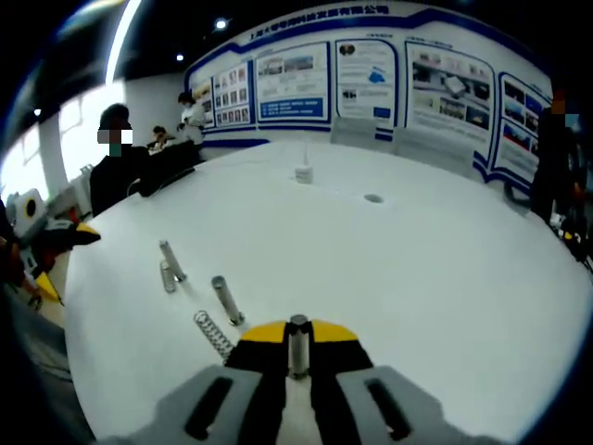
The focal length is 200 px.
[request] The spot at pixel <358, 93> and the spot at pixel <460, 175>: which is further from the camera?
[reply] the spot at pixel <358, 93>
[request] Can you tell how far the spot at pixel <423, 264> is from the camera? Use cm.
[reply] around 22.1cm
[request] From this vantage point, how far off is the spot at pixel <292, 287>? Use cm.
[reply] around 20.3cm
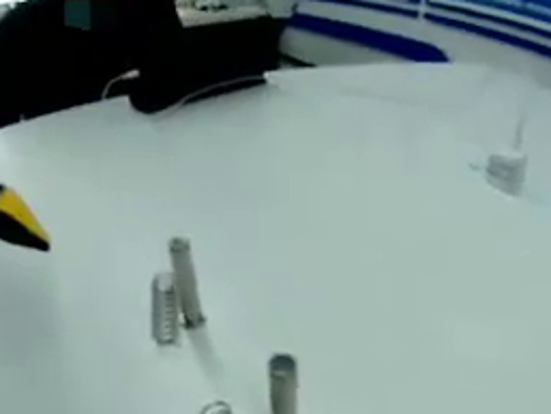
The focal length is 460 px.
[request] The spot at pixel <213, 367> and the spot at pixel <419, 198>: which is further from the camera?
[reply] the spot at pixel <419, 198>
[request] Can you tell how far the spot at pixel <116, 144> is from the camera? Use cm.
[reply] around 53.2cm
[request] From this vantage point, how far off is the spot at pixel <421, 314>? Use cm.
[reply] around 27.0cm
